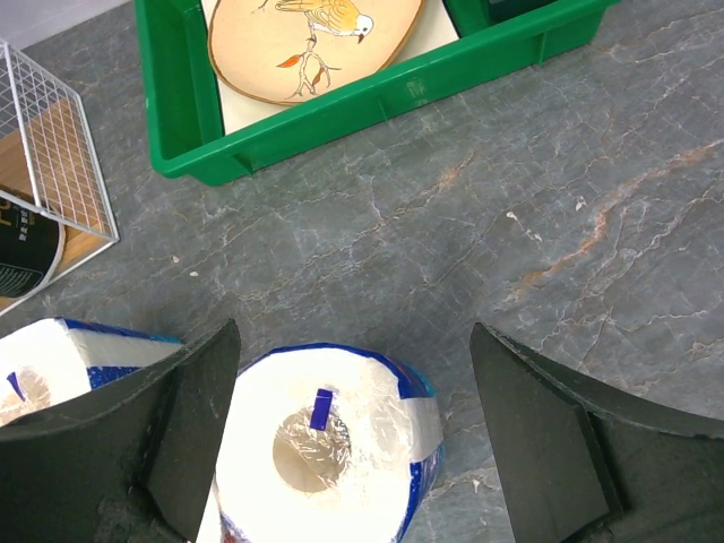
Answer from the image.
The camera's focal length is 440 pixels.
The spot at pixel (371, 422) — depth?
Estimated at 205 mm.
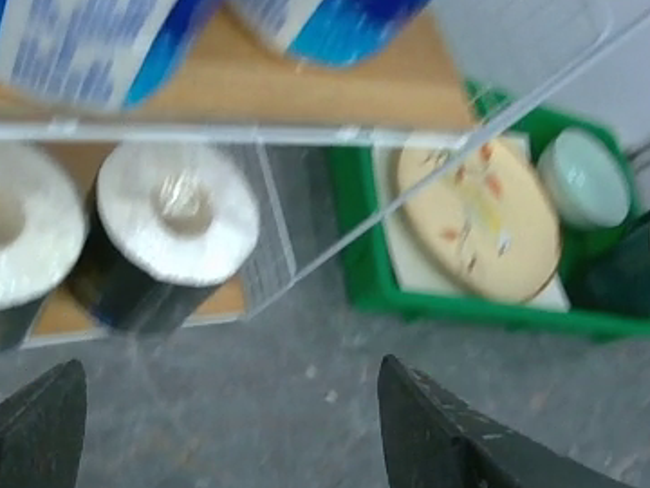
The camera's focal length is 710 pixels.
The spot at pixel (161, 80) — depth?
Estimated at 236 mm.
